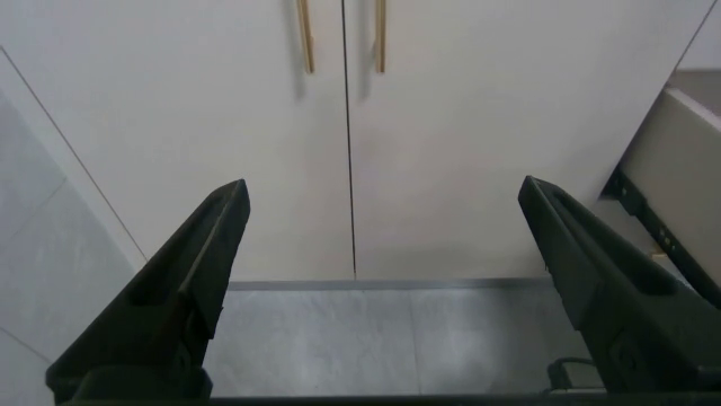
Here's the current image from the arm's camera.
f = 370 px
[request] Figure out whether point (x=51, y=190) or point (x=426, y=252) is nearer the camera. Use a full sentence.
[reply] Looking at point (x=426, y=252) and point (x=51, y=190), what sits nearer the lens is point (x=51, y=190).
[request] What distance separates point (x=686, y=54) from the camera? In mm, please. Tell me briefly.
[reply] The camera is separated from point (x=686, y=54) by 436 millimeters.
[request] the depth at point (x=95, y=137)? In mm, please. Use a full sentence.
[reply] The distance from the camera to point (x=95, y=137) comes out to 511 millimeters.
